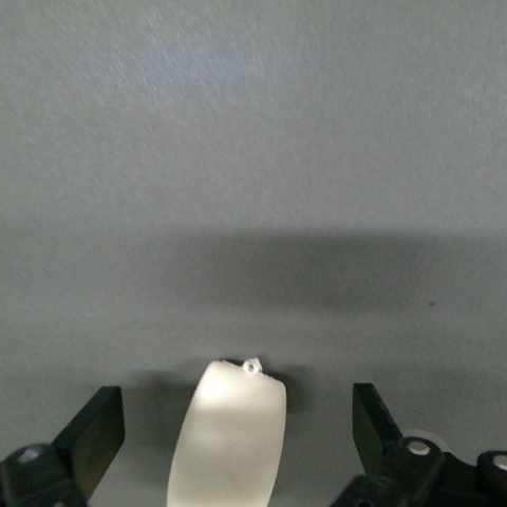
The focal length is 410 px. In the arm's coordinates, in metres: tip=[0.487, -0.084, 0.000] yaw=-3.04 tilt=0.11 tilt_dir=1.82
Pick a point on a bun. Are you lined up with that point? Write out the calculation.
Bun: pixel (228, 435)
Going straight down, the gripper lands at: (239, 412)
Gap right in the image ≈ -0.002 m
Gap up in the image ≈ 0.005 m (as if seen from straight overhead; perspective puts the point's pixel below the landing spot)
Image right, in the arm's axes = (cos(yaw), sin(yaw)) = (cos(-3.04), sin(-3.04)) = (-0.995, -0.101)
Image up, in the arm's axes = (-sin(yaw), cos(yaw)) = (0.101, -0.995)
Move = gap right * image right + gap up * image up = -0.002 * (-0.995, -0.101) + 0.005 * (0.101, -0.995) = (0.002, -0.005) m
Goal = tip + move = (0.487, -0.084) + (0.002, -0.005) = (0.489, -0.089) m
Length of the move = sqrt(0.002^2 + (-0.005)^2) = 0.005 m
Lined up (within 0.02 m)? 0.005 < 0.02, so yes
